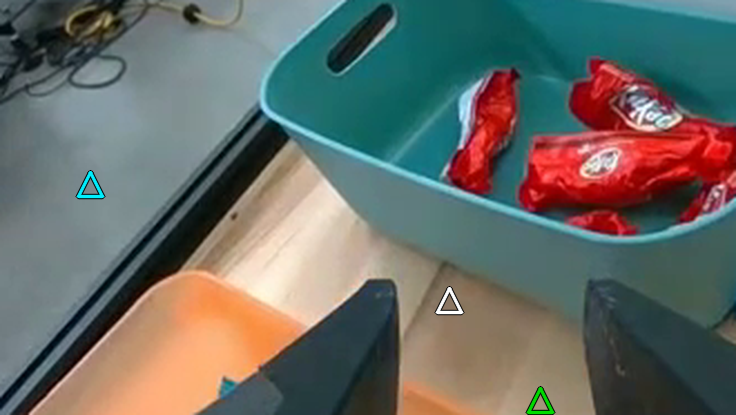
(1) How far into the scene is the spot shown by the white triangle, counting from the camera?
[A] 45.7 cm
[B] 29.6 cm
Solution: B
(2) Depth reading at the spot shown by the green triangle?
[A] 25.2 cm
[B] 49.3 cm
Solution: A
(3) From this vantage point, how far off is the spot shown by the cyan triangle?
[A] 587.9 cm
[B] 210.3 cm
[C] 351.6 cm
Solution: B
